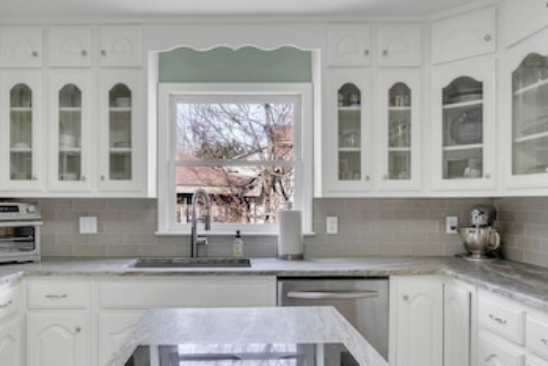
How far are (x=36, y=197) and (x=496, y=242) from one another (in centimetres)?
287

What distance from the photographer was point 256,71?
11.0 ft

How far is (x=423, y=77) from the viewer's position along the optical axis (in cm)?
311

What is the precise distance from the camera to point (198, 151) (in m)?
3.36

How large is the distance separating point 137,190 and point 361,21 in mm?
1744

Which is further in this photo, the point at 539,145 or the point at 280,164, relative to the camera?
the point at 280,164

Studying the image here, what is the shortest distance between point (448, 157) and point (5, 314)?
8.69 ft

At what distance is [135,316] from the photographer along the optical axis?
2.63 metres

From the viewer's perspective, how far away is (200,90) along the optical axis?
10.9 feet

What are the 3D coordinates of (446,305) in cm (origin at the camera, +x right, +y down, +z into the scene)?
(93, 67, 272)

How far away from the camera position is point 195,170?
336cm

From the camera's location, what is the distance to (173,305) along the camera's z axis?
104 inches

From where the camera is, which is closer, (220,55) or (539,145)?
(539,145)

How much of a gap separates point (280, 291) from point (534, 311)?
1.21 m

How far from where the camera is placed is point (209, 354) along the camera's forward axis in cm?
123

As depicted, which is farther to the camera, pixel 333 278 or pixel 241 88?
pixel 241 88

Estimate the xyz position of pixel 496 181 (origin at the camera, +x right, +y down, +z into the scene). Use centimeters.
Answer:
(124, 0, 286)

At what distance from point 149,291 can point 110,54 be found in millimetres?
1485

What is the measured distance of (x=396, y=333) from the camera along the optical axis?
107 inches

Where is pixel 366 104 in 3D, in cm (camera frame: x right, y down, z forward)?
(57, -48, 313)

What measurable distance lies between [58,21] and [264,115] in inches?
56.6
